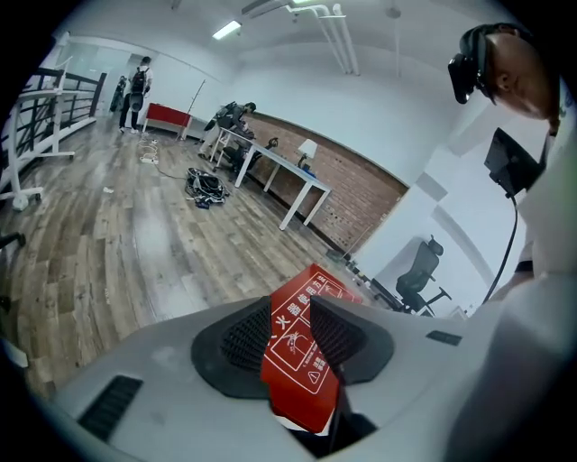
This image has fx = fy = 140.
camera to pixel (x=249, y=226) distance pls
1.41m
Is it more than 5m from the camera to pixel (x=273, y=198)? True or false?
False
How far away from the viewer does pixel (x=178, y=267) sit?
0.65m
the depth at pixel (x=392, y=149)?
1.46m
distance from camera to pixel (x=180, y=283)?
0.59m
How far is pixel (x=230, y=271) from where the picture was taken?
0.85m
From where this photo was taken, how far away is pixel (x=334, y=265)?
1.73m
